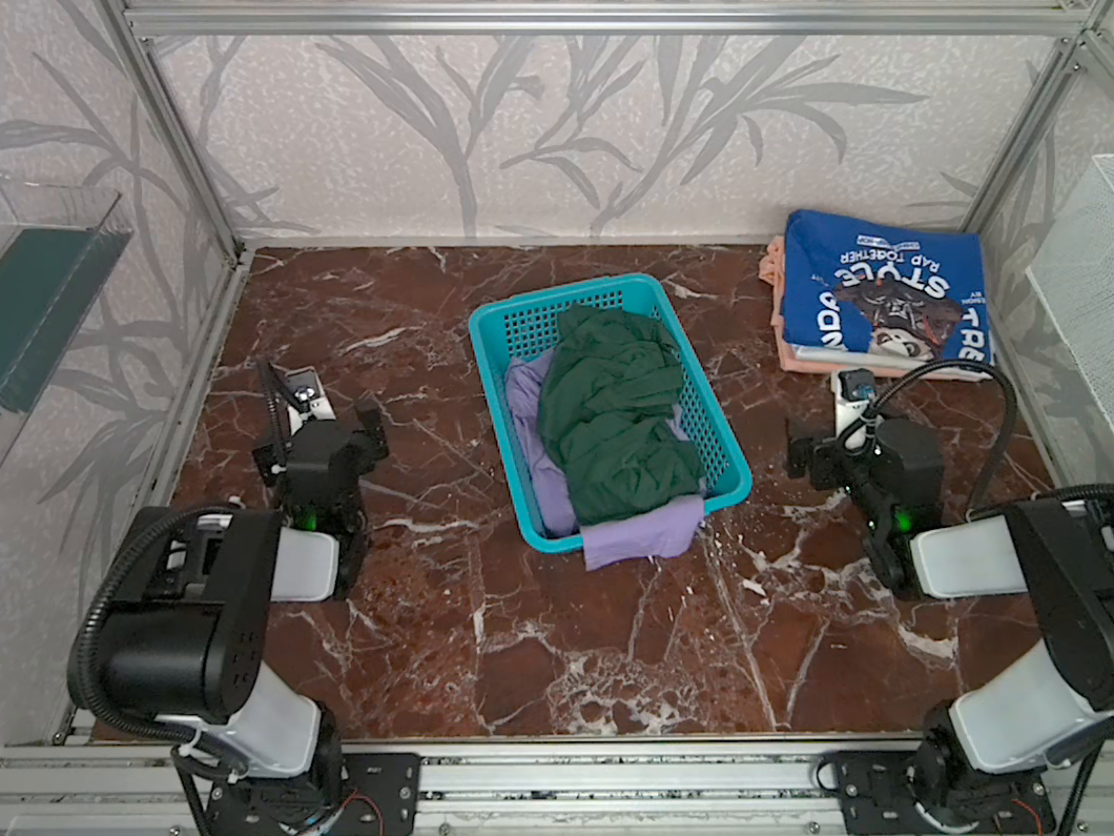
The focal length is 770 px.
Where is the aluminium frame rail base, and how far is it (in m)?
(130, 798), 0.759 m
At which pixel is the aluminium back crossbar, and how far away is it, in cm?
(1002, 19), 96.1 cm
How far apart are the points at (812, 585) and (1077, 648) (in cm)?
42.9
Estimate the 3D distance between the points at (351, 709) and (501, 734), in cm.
16.0
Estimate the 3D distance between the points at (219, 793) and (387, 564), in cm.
26.5
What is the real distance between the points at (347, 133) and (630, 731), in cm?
85.7
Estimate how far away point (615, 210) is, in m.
1.24
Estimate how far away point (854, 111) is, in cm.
111.3
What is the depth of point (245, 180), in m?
1.19
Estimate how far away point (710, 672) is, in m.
0.83
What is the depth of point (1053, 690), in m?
0.53
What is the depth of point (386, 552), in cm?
91.5
